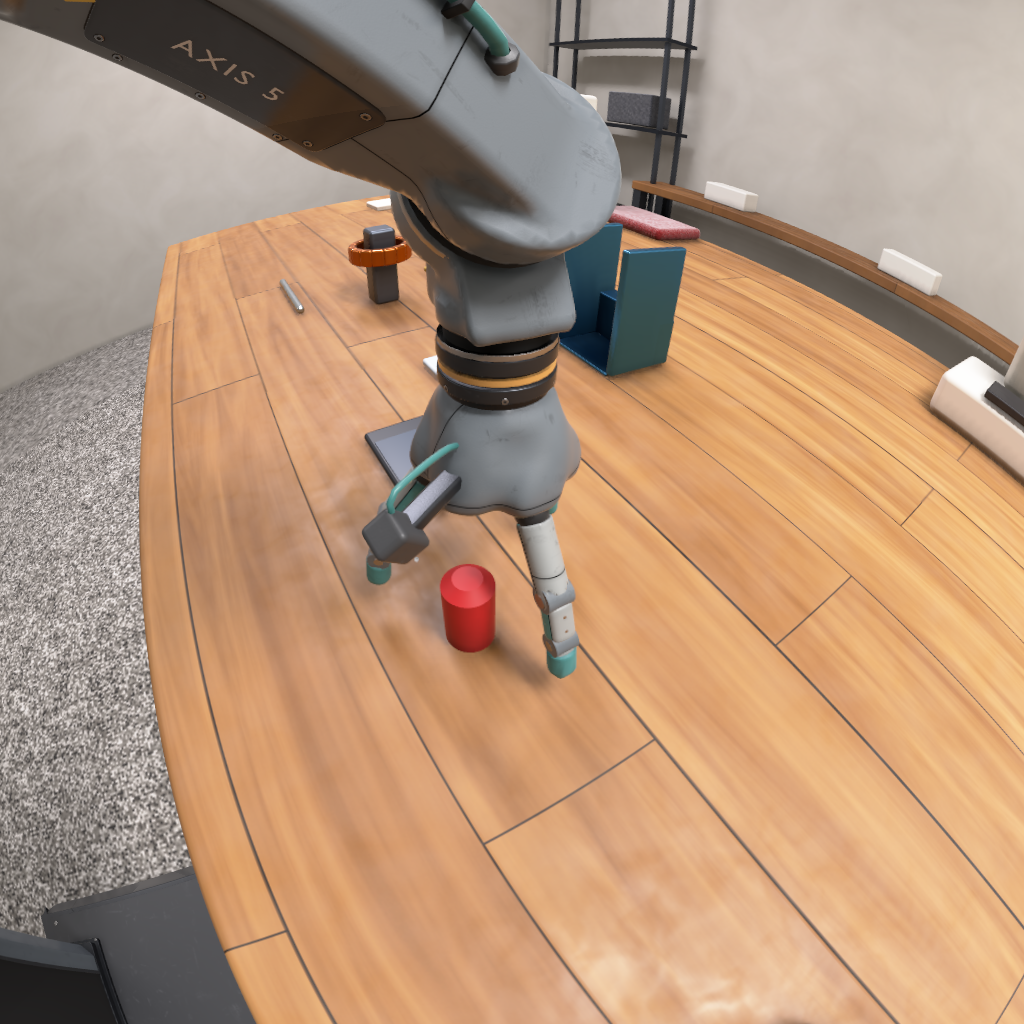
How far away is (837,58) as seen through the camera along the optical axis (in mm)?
1420

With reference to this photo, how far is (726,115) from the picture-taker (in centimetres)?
209.6

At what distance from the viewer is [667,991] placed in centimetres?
19.4

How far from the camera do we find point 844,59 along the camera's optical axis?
4.581 feet

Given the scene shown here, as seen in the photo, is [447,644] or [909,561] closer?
[447,644]

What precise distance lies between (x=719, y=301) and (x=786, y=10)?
7.559 ft

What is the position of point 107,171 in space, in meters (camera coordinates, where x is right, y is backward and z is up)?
(-2.410, -1.989, 2.029)

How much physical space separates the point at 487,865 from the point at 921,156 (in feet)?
8.845

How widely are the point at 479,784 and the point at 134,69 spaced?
375mm

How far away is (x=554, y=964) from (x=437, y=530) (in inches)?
13.38

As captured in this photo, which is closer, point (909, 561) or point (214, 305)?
point (909, 561)

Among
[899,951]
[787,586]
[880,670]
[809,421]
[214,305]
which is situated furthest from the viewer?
[214,305]

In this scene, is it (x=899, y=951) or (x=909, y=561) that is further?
(x=909, y=561)

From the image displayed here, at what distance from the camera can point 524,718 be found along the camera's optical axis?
32.5 centimetres

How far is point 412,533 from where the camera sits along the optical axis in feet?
0.722

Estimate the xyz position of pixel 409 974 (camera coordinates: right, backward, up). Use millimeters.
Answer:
(-56, -202, -250)

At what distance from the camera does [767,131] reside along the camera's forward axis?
6.417 feet

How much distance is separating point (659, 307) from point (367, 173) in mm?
519

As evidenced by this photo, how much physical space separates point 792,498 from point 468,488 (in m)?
0.392

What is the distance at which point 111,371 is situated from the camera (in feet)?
7.720

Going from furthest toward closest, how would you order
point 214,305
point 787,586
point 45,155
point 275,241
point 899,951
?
point 45,155, point 275,241, point 214,305, point 787,586, point 899,951

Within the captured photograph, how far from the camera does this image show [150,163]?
2.127m

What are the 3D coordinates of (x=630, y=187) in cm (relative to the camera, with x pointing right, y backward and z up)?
(77.7, -293.0, 212.9)
